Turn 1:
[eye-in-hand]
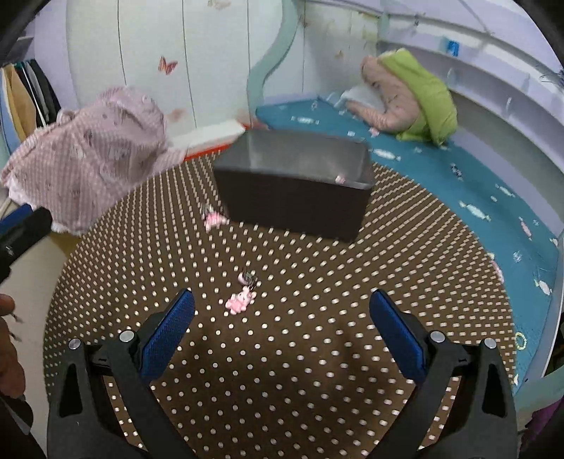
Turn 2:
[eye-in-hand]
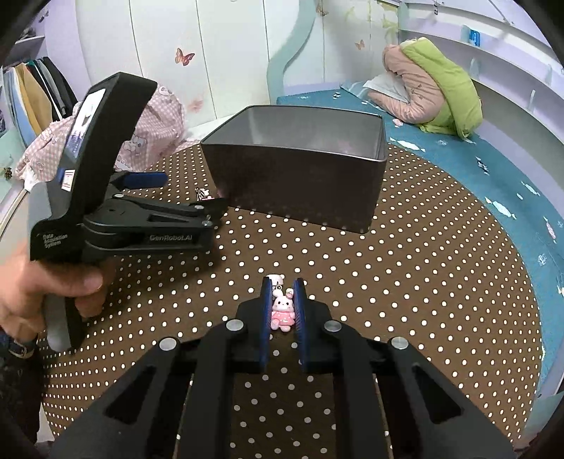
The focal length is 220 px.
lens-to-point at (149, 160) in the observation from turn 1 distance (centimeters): 96
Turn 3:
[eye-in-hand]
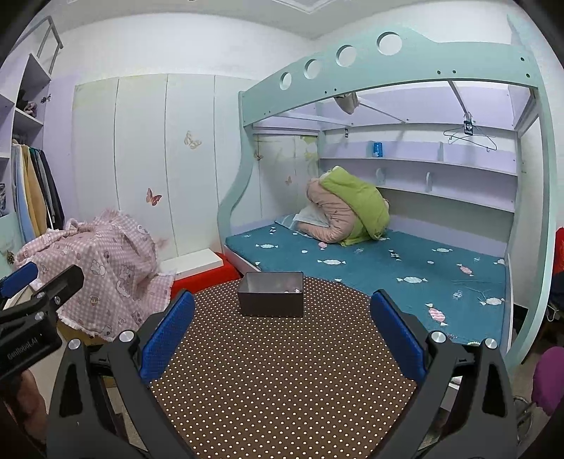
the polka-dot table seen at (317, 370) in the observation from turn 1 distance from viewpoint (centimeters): 13
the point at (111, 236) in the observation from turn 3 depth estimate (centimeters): 82
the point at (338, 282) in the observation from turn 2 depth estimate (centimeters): 15
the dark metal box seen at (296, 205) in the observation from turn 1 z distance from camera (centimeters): 19
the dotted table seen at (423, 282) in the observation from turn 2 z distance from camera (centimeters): 13
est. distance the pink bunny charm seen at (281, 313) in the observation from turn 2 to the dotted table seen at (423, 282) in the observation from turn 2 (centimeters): 11
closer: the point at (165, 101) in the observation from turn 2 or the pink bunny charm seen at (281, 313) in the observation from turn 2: pink bunny charm seen at (281, 313) in the observation from turn 2
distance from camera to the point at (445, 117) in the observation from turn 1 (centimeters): 85
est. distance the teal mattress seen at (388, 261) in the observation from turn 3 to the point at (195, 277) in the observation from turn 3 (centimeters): 126
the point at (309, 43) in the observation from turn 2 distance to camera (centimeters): 105
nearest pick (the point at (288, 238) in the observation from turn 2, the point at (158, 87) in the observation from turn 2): point at (288, 238) in the observation from turn 2
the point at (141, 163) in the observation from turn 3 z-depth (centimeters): 127
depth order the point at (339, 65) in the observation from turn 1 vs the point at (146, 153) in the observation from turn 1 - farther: point at (339, 65) in the observation from turn 1
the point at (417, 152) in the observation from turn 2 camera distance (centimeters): 76
